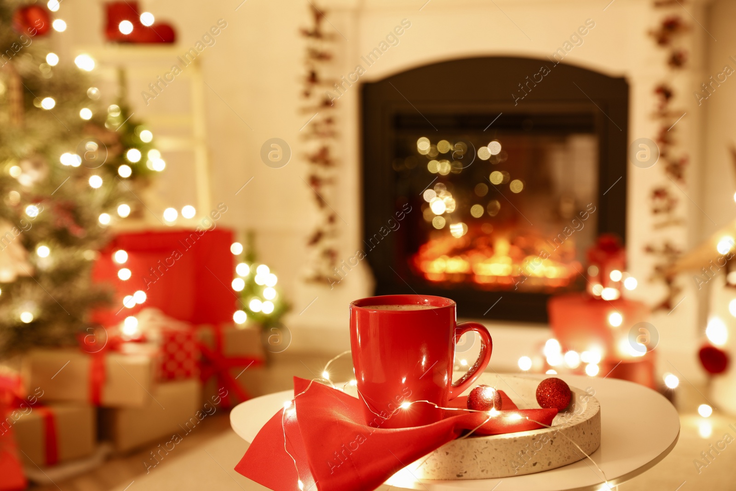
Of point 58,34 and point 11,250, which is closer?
point 11,250

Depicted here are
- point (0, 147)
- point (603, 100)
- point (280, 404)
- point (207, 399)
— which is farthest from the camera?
point (603, 100)

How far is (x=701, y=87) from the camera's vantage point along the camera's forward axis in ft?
8.11

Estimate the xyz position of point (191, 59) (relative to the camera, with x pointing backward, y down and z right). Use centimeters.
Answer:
(-265, -76, -72)

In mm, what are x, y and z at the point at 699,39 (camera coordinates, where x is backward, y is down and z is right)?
(-2443, -774, 1247)

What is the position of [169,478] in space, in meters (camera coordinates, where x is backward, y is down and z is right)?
(-1.68, 0.60, -0.51)

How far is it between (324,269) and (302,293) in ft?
0.53

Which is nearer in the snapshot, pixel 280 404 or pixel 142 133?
pixel 280 404

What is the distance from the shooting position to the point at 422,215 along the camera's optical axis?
9.80ft

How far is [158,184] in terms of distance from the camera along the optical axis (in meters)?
3.19

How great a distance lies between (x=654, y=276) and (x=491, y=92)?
98 centimetres

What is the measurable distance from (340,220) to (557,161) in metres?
0.98

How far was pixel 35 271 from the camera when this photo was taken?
188 centimetres

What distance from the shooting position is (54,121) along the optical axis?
6.30ft

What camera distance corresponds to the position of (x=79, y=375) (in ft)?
5.90

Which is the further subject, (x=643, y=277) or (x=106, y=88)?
(x=106, y=88)

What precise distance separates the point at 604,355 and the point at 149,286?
1.44 meters

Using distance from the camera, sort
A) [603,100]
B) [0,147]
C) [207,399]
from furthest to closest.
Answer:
1. [603,100]
2. [207,399]
3. [0,147]

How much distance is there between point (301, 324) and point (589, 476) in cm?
253

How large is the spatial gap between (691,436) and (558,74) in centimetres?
147

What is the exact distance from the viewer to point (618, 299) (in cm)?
185

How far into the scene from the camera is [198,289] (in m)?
2.34

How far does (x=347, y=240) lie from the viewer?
295 centimetres
